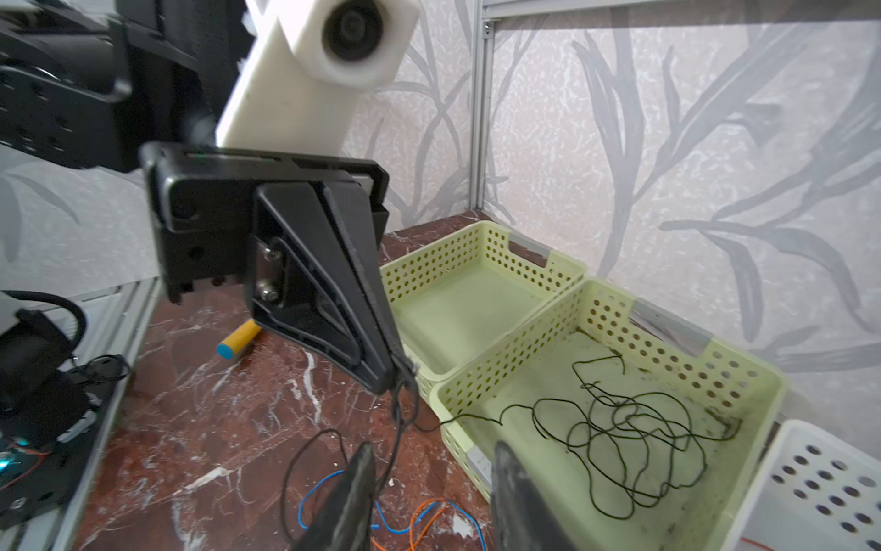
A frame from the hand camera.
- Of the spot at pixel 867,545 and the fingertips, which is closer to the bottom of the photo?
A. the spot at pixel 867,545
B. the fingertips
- A.
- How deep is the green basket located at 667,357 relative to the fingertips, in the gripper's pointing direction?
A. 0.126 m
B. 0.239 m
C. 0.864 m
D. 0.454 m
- B.
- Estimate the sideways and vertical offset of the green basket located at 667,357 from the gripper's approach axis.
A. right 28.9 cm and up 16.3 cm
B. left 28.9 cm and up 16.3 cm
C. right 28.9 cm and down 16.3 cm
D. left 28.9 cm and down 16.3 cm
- C.
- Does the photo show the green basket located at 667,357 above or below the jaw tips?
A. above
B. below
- A.
